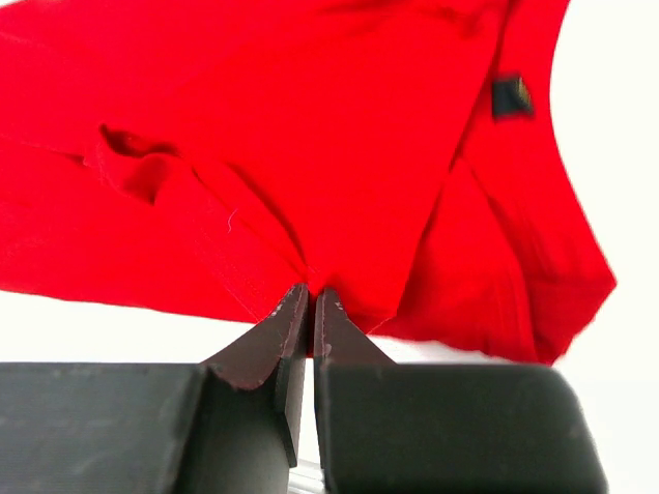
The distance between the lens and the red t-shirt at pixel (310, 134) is 21.4 cm.
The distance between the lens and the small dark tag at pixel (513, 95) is 17.7 cm.
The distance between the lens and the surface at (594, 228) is 16.7 cm.
